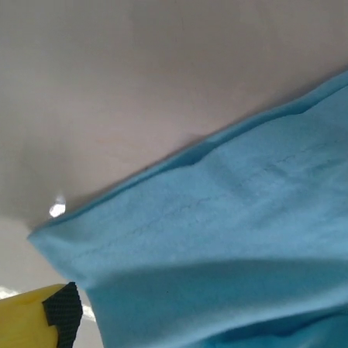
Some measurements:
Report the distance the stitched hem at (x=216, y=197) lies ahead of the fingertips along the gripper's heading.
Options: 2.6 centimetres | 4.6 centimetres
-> 2.6 centimetres
